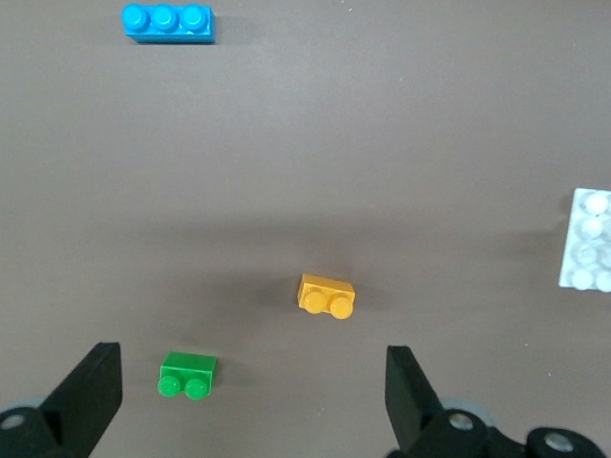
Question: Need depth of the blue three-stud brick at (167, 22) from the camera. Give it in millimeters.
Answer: 476mm from the camera.

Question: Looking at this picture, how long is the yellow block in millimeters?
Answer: It's about 66mm long.

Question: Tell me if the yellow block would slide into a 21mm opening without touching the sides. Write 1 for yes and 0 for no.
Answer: 0

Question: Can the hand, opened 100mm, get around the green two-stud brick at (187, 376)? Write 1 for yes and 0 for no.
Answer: 1

